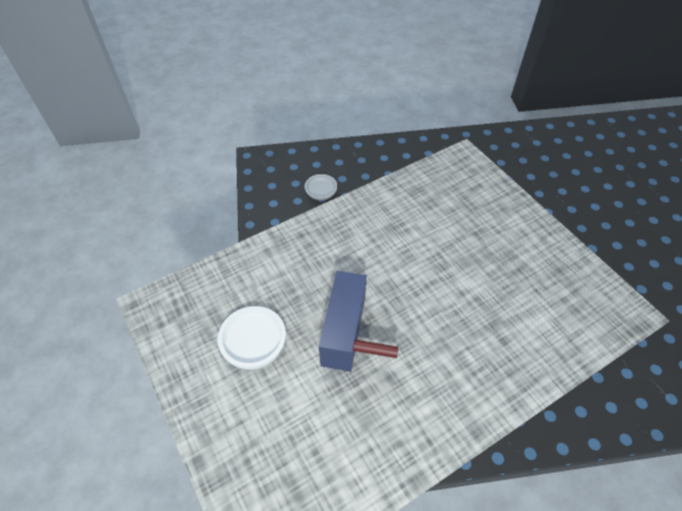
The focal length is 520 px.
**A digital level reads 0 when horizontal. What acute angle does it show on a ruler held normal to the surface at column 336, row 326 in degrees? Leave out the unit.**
90

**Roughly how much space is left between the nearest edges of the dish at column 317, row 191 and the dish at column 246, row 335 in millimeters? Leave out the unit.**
209

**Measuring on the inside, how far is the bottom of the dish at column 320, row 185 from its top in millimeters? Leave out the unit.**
8

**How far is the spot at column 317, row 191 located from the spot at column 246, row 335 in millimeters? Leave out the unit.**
267

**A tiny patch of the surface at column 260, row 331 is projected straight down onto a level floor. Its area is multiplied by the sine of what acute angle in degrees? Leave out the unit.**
90

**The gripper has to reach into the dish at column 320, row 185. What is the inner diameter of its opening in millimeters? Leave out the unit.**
45

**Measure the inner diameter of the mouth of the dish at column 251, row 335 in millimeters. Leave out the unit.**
75

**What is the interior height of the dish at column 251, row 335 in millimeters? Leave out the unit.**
14

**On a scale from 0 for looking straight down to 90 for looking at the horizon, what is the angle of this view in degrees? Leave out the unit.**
36

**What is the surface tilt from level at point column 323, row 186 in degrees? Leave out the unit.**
1

